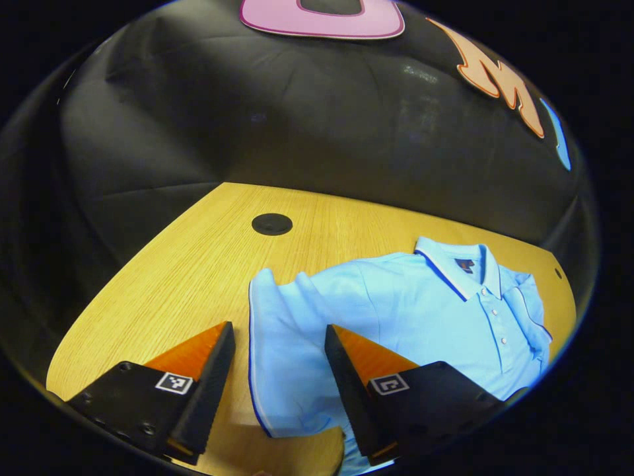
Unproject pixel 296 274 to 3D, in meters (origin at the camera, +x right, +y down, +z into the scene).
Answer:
(-0.019, 0.038, 0.190)

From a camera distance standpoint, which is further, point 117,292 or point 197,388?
point 117,292

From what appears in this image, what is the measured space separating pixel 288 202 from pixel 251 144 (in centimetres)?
12.3

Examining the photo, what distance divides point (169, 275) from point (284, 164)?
256 mm

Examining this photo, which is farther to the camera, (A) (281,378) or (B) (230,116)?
(B) (230,116)

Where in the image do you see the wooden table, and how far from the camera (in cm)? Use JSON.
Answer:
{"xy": [170, 277], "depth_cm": 15.2}

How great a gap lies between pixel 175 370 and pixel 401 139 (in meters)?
0.383

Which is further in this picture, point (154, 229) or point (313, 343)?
point (154, 229)

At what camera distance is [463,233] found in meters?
0.342

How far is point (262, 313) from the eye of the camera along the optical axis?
0.465 ft

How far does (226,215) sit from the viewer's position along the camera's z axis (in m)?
0.260

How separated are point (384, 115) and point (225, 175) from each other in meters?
0.286

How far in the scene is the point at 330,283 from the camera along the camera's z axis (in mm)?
183

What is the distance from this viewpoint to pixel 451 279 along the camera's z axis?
0.207 m

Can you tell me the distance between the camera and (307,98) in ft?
0.799

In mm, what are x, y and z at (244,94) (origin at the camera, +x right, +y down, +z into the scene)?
(-95, -246, 234)

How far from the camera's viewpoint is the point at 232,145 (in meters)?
0.290

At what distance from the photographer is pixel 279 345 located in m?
0.123

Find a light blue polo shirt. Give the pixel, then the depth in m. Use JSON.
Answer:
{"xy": [421, 311], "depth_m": 0.169}
